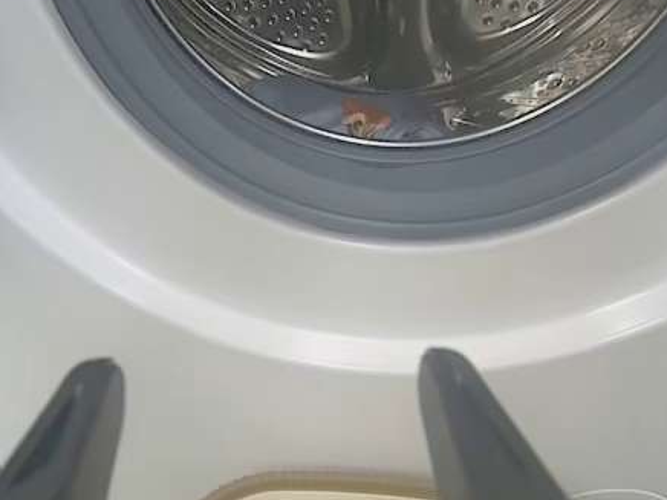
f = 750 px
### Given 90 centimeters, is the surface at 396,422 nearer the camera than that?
Yes

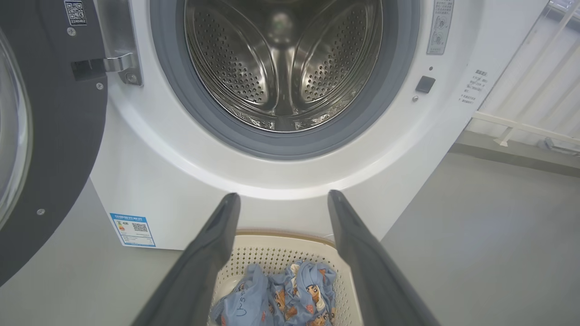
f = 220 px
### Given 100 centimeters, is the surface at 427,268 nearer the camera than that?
Yes

